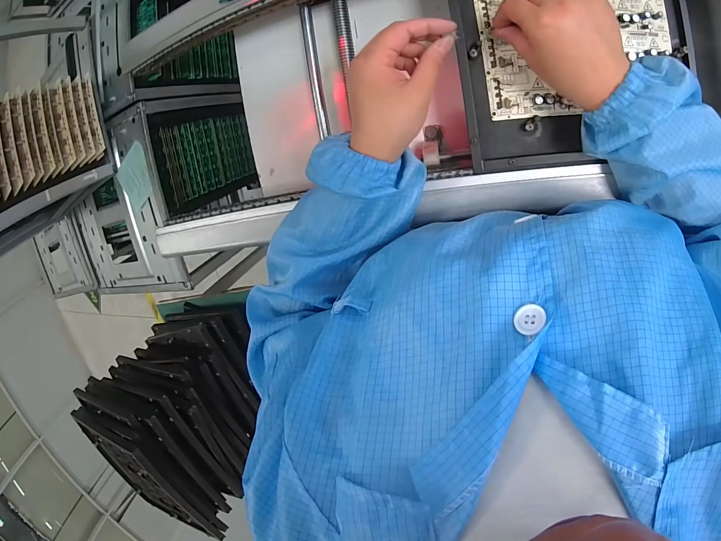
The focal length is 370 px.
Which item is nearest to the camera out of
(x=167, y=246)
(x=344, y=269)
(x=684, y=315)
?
(x=684, y=315)

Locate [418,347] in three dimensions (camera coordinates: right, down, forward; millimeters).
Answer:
(36, 50, 232)

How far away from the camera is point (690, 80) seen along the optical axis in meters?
0.174

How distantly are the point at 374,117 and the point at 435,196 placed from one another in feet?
0.371

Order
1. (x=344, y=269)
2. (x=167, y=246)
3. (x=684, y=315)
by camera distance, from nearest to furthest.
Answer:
(x=684, y=315)
(x=344, y=269)
(x=167, y=246)

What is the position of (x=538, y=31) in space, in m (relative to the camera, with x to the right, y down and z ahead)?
(0.123, -0.176, 0.206)

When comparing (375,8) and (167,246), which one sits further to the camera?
(167,246)

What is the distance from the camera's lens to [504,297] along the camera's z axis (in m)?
0.218

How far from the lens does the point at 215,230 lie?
0.475 metres

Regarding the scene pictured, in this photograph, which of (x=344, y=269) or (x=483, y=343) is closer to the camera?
(x=483, y=343)

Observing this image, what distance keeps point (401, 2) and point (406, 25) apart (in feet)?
0.650

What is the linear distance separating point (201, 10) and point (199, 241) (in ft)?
1.004

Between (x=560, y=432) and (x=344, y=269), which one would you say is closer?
(x=560, y=432)

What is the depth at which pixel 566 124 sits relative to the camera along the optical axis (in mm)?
302

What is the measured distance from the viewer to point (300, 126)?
484mm

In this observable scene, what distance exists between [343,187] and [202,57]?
577 mm

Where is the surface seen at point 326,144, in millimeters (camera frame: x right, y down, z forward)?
(-34, -115, 330)

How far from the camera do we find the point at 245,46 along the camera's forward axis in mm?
455

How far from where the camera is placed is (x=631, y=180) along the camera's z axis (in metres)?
0.258

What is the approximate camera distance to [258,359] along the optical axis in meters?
0.402

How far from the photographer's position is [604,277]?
0.608 ft

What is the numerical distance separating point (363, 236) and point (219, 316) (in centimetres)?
41.4

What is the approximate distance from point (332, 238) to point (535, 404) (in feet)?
0.777
